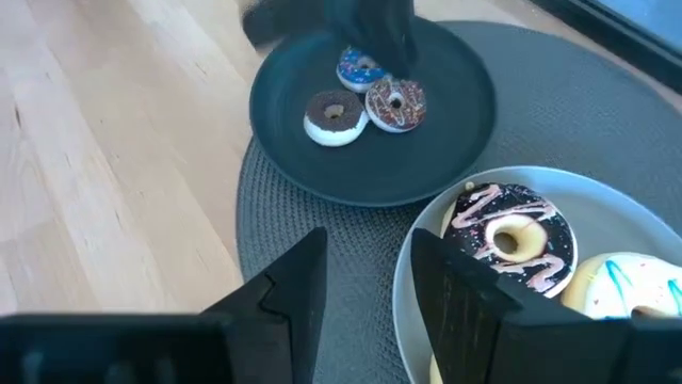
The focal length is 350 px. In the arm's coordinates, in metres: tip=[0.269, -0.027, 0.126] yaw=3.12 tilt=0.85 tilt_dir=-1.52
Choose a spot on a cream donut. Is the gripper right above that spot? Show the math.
Cream donut: pixel (629, 288)
Going straight down, the gripper lands at: (372, 316)
Error right in the image ~ 0.148 m
Error up in the image ~ 0.009 m
Image right, in the arm's axes = (cos(yaw), sin(yaw)) = (cos(3.12), sin(3.12)) = (-1.000, 0.022)
Image up, in the arm's axes = (-sin(yaw), cos(yaw)) = (-0.022, -1.000)
Move = error right * image right + error up * image up = 0.148 * (-1.000, 0.022) + 0.009 * (-0.022, -1.000) = (-0.148, -0.006) m
Target = tip + move = (0.269, -0.027) + (-0.148, -0.006) = (0.121, -0.033) m
Distance to move = sqrt((-0.148)**2 + (-0.006)**2) = 0.148 m
Lined up (within 0.02 m)? 0.148 >= 0.02, so no
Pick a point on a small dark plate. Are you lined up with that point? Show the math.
Small dark plate: pixel (352, 173)
Going straight down, the gripper lands at: (372, 316)
Error right in the image ~ -0.011 m
Error up in the image ~ 0.104 m
Image right, in the arm's axes = (cos(yaw), sin(yaw)) = (cos(3.12), sin(3.12)) = (-1.000, 0.022)
Image up, in the arm's axes = (-sin(yaw), cos(yaw)) = (-0.022, -1.000)
Move = error right * image right + error up * image up = -0.011 * (-1.000, 0.022) + 0.104 * (-0.022, -1.000) = (0.009, -0.104) m
Target = tip + move = (0.269, -0.027) + (0.009, -0.104) = (0.278, -0.131) m
Distance to move = sqrt(0.009**2 + (-0.104)**2) = 0.104 m
Lined up (within 0.02 m)? 0.104 >= 0.02, so no
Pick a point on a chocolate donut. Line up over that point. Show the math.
Chocolate donut: pixel (512, 241)
Going straight down, the gripper lands at: (372, 316)
Error right in the image ~ 0.095 m
Error up in the image ~ 0.044 m
Image right, in the arm's axes = (cos(yaw), sin(yaw)) = (cos(3.12), sin(3.12)) = (-1.000, 0.022)
Image up, in the arm's axes = (-sin(yaw), cos(yaw)) = (-0.022, -1.000)
Move = error right * image right + error up * image up = 0.095 * (-1.000, 0.022) + 0.044 * (-0.022, -1.000) = (-0.096, -0.042) m
Target = tip + move = (0.269, -0.027) + (-0.096, -0.042) = (0.173, -0.069) m
Distance to move = sqrt((-0.096)**2 + (-0.042)**2) = 0.105 m
Lined up before the move (within 0.02 m)? 0.105 >= 0.02, so no
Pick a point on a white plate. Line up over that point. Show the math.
White plate: pixel (406, 303)
Going straight down, the gripper lands at: (372, 316)
Error right in the image ~ 0.022 m
Error up in the image ~ 0.004 m
Image right, in the arm's axes = (cos(yaw), sin(yaw)) = (cos(3.12), sin(3.12)) = (-1.000, 0.022)
Image up, in the arm's axes = (-sin(yaw), cos(yaw)) = (-0.022, -1.000)
Move = error right * image right + error up * image up = 0.022 * (-1.000, 0.022) + 0.004 * (-0.022, -1.000) = (-0.022, -0.004) m
Target = tip + move = (0.269, -0.027) + (-0.022, -0.004) = (0.247, -0.031) m
Distance to move = sqrt((-0.022)**2 + (-0.004)**2) = 0.022 m
Lined up before the move (within 0.02 m)? 0.022 >= 0.02, so no
